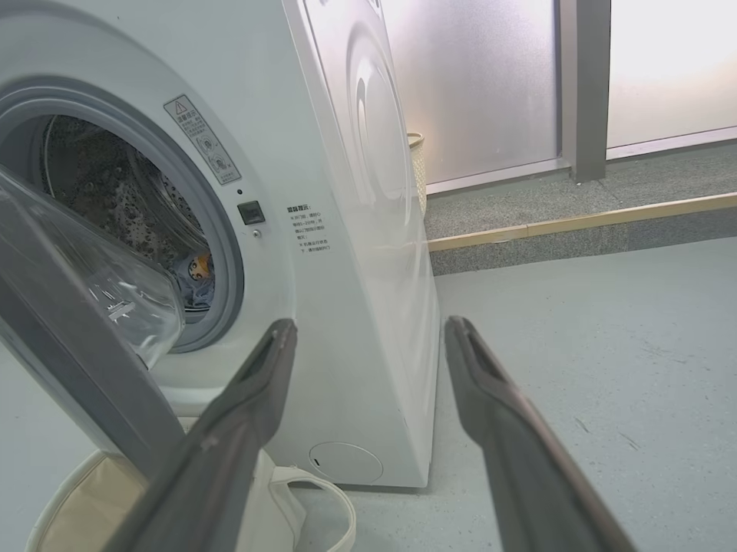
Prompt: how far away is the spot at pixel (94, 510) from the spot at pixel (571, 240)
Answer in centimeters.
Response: 114.1

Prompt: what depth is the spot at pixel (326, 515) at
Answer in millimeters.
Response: 588

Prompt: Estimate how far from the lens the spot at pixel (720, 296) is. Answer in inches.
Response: 30.0

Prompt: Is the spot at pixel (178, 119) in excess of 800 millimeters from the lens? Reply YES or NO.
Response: NO

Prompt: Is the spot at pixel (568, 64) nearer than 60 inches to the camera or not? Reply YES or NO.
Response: YES

